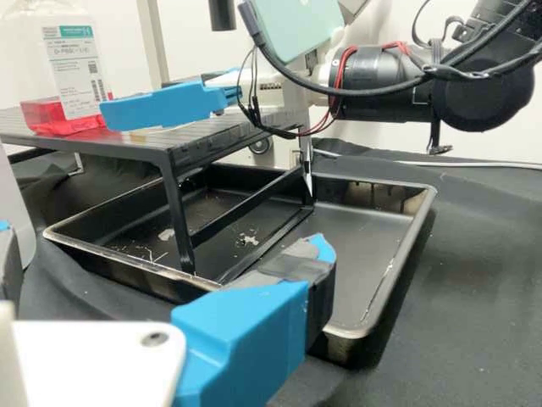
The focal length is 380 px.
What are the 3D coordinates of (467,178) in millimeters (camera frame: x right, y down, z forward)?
(301, -40, 580)

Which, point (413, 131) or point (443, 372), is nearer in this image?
point (443, 372)

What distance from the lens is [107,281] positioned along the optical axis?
0.397m

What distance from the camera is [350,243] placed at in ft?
1.428

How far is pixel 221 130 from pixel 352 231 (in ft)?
0.695

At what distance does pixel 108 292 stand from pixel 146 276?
0.045m

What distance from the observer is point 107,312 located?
0.339m

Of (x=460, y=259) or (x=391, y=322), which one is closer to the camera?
(x=391, y=322)

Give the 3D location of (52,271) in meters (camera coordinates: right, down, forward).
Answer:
(-0.215, 0.066, 0.382)

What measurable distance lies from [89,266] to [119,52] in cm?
78.5

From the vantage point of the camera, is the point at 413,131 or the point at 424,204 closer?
the point at 424,204

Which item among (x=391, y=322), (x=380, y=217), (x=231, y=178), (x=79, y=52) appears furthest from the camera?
(x=231, y=178)

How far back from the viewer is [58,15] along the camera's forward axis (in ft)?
1.176

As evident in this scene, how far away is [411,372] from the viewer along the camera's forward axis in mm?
269

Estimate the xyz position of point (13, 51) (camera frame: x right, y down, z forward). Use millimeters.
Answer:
(-244, -147, 368)

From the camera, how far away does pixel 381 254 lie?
0.410 meters

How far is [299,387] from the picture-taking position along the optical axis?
0.264 metres

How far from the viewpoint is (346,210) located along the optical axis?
514mm

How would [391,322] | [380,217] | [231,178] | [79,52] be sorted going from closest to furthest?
[391,322] < [79,52] < [380,217] < [231,178]

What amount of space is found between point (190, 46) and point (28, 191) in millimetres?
458

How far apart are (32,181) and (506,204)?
0.782m

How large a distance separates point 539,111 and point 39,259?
0.735m

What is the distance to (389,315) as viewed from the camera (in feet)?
1.057
